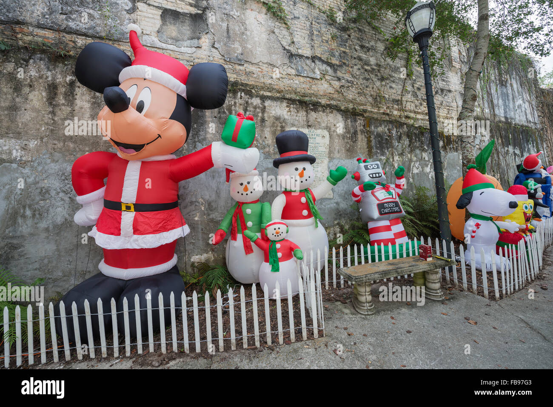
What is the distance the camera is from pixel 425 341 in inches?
112

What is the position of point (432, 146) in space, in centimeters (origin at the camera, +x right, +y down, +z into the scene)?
(263, -96, 437)

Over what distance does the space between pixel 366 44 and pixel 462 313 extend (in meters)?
6.45

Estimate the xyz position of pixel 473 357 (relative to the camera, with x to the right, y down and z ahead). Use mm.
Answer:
(1958, 1532, 2574)

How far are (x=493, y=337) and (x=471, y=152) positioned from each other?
423 cm

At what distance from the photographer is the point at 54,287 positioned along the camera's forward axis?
3.66 m

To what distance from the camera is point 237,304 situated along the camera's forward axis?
3773 millimetres

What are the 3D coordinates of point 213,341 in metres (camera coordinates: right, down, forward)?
(-0.70, 1.54, 2.89)

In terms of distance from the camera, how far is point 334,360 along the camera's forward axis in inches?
100

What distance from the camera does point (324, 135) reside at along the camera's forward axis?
569cm

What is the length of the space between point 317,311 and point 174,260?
1979 mm

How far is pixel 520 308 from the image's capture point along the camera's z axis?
3492mm

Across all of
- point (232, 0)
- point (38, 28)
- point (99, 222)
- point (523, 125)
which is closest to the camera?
point (99, 222)

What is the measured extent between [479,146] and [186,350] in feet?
36.1

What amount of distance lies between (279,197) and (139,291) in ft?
7.41

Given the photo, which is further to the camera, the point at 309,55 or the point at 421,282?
the point at 309,55

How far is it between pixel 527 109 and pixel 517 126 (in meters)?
1.44

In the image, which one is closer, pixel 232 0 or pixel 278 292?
pixel 278 292

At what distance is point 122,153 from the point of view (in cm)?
305

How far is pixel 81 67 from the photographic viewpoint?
2.96m

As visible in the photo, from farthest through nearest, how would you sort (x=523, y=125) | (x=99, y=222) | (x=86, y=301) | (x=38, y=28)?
(x=523, y=125) → (x=38, y=28) → (x=99, y=222) → (x=86, y=301)

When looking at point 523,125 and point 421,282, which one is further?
point 523,125

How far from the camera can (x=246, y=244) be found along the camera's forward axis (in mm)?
3850
